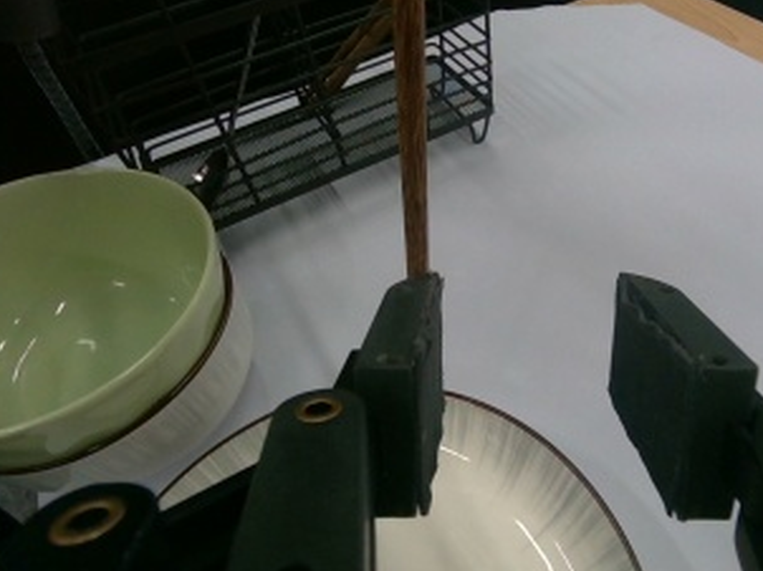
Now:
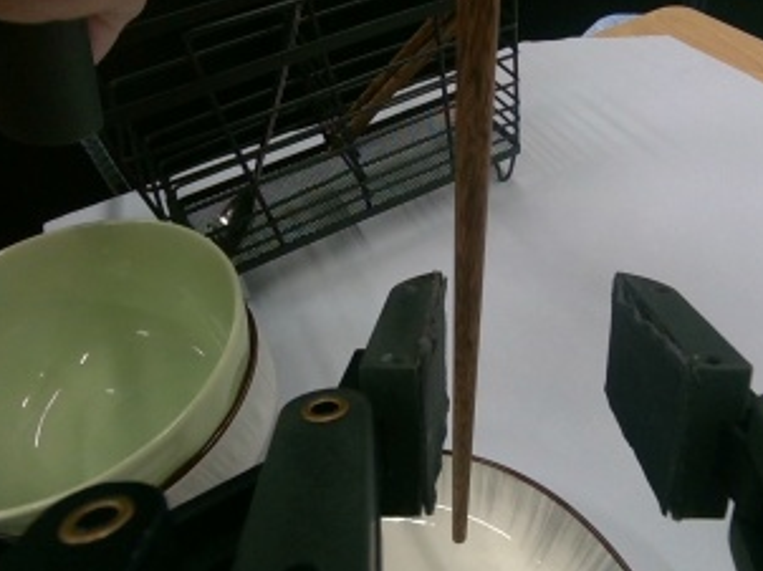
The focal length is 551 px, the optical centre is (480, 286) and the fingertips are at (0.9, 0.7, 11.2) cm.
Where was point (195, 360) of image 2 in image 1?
[170, 306]
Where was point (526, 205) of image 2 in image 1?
[500, 166]
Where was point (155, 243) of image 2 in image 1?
[129, 192]
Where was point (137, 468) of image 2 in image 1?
[113, 396]
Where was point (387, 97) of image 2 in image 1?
[361, 56]
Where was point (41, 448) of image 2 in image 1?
[18, 387]
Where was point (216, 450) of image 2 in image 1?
[192, 388]
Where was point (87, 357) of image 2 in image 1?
[63, 306]
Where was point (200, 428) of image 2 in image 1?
[177, 364]
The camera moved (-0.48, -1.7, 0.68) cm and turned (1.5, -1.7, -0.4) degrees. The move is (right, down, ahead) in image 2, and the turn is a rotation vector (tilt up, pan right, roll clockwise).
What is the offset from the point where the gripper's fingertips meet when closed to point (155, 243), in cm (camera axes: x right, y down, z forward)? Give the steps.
Match in image 1: (129, 192)
Lens distortion: small
Without the rotation = (129, 192) rotated by (-1.5, 1.7, 0.4) degrees = (154, 206)
Disparity in y = 206 − 243 = -37 px
Pixels from centre = 206 − 286 = -80 px
Depth = (focal length × move down − pixels from centre × move ahead) / disparity = (551 × (-1.7) − (-80) × 0.68) / (-37) = (-936.7 − (-54.4)) / (-37) = -882.3 / (-37) = 23.8 cm
Right of the camera = (x − centre x) × depth / focal length = (155 − 480) × 23.8 / 551 = -14.0 cm
Down from the camera = (y − centre y) × depth / focal length = (243 − 286) × 23.8 / 551 = -1.9 cm
From the fingertips = (right, down, depth) − fingertips = (-14.0, -1.9, 23.8) − (0.9, 0.7, 11.2) = (-14.9, -2.6, 12.6) cm
Would closing now pinch that exact spot? no
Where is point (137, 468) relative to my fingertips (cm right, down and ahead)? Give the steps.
Match in image 1: (113, 396)
Lens distortion: small
Without the rotation = (113, 396) rotated by (-1.5, 1.7, 0.4) degrees = (133, 406)
Disparity in y = 406 − 468 = -62 px
Pixels from centre = 406 − 286 = 120 px
Depth = (focal length × move down − pixels from centre × move ahead) / disparity = (551 × (-1.7) − 120 × 0.68) / (-62) = (-936.7 − 81.6) / (-62) = -1018.3 / (-62) = 16.4 cm
Right of the camera = (x − centre x) × depth / focal length = (137 − 480) × 16.4 / 551 = -10.2 cm
Down from the camera = (y − centre y) × depth / focal length = (468 − 286) × 16.4 / 551 = 5.4 cm
From the fingertips = (right, down, depth) − fingertips = (-10.2, 5.4, 16.4) − (0.9, 0.7, 11.2) = (-11.1, 4.7, 5.2) cm
Would closing now pinch that exact spot? no
